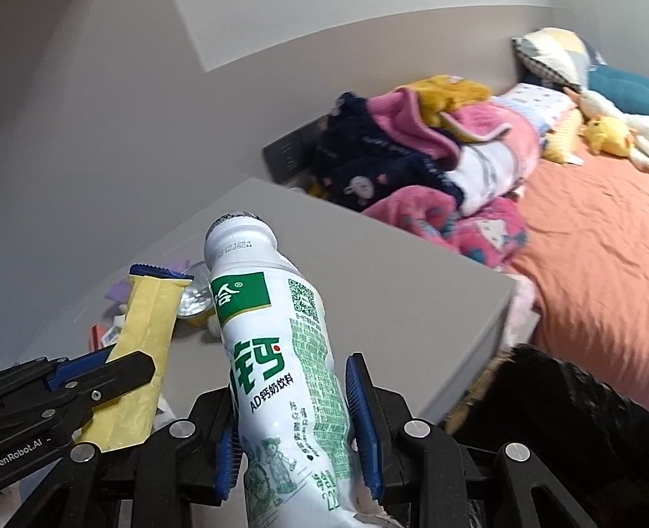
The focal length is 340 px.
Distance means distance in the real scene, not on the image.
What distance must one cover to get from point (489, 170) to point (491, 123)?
133 millimetres

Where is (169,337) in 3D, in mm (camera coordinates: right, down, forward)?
(-91, 43, 181)

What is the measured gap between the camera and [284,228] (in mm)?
455

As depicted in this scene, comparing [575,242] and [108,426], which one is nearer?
[108,426]

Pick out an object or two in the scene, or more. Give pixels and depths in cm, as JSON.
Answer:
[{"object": "white bottle", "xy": [284, 395], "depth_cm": 8.4}]

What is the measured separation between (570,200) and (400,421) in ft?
3.142

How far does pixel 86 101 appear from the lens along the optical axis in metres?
0.363

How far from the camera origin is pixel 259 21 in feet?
1.606

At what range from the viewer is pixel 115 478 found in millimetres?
56

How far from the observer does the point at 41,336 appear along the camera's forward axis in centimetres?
42.7

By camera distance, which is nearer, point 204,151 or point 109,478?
point 109,478

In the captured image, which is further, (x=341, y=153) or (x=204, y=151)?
(x=341, y=153)

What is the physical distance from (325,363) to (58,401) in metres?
0.118

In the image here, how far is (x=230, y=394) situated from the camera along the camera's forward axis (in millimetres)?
95

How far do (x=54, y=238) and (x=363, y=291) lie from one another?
1.532 ft

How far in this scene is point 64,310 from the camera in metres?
0.451

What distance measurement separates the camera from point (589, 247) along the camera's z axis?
0.616 m

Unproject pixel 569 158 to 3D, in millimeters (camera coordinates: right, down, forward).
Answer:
(818, -357, 871)
